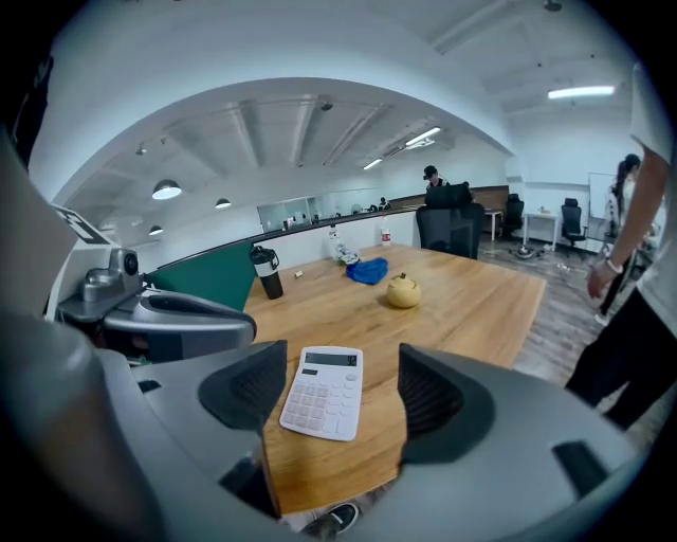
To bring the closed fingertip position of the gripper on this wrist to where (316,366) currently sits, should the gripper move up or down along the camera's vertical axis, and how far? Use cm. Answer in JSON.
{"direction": "down", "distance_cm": 12.6}

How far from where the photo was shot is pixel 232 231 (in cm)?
508.2

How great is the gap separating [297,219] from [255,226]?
5.206 feet

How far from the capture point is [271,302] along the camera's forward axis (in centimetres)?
58.7

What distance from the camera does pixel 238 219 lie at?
5.048 m

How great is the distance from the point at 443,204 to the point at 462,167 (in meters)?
4.224

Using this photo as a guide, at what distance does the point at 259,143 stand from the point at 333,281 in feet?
16.374

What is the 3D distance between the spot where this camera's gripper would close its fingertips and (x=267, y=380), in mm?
50

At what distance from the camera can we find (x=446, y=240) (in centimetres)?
104.8

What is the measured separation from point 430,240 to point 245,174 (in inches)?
241.00

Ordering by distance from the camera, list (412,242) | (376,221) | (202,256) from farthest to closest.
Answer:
(412,242), (376,221), (202,256)

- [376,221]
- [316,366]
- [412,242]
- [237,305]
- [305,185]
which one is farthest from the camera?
[305,185]

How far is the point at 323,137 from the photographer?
381.6 centimetres

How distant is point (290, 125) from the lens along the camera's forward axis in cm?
308.9

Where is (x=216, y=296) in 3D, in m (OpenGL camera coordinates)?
(-0.768, -0.189, -0.844)

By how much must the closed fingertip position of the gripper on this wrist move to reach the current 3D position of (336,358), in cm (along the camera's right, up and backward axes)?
(0.2, -11.0, -15.4)

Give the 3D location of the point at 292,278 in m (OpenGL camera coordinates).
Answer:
(-0.237, -0.062, -0.785)

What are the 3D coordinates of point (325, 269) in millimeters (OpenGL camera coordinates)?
(-75, -14, -841)

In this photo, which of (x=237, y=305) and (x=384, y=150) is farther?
(x=384, y=150)

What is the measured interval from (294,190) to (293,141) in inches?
71.66

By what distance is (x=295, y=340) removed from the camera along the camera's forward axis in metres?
0.374

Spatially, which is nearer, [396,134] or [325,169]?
[396,134]

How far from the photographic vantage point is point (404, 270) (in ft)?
2.153

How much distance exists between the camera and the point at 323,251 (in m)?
1.031

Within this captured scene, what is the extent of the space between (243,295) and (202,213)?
5.897 meters

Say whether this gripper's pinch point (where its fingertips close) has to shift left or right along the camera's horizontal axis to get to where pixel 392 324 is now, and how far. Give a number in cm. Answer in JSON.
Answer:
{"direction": "right", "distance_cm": 13.9}

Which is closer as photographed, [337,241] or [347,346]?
[347,346]
